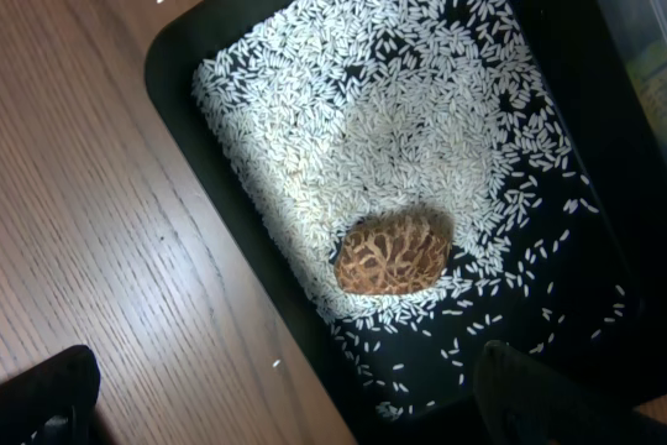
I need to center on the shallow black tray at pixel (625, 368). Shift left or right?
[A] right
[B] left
A

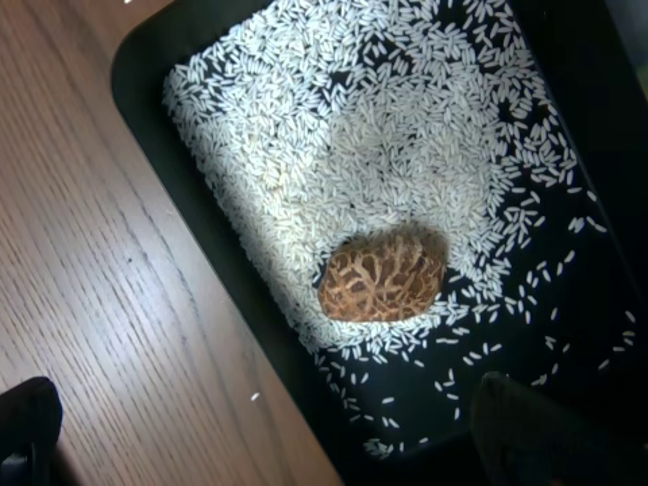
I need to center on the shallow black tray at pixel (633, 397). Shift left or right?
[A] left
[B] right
B

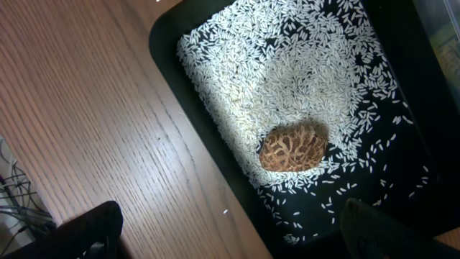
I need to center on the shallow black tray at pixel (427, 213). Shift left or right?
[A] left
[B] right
B

